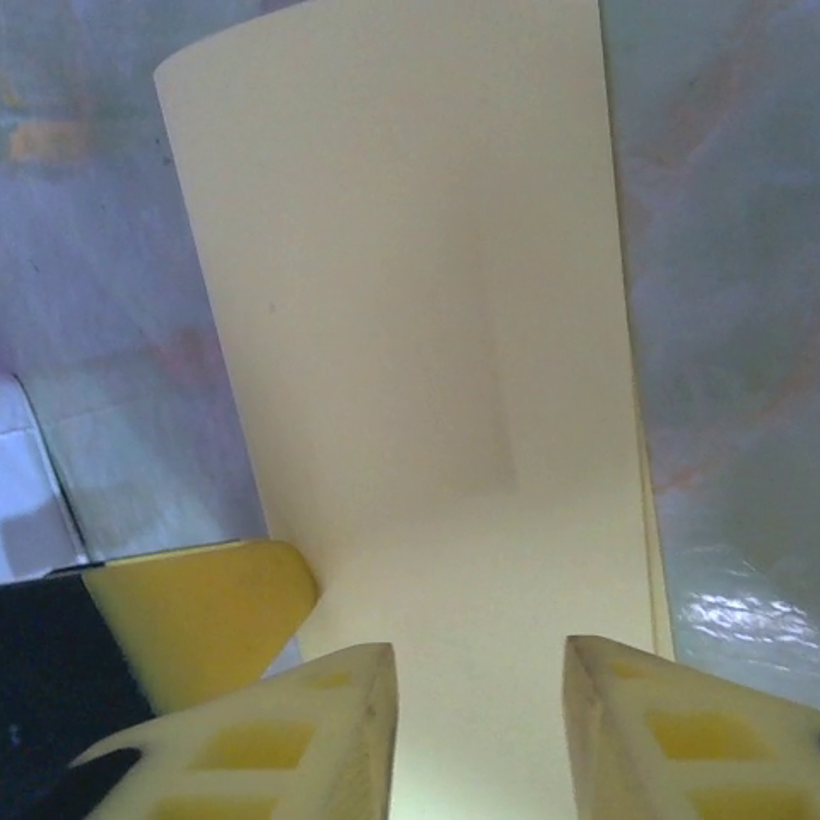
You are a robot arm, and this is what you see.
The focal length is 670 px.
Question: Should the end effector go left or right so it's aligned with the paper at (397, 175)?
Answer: left

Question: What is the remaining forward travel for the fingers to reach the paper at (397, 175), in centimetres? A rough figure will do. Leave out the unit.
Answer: 7

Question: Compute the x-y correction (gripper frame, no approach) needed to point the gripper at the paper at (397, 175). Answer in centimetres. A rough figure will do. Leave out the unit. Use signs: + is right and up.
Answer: -2, 6

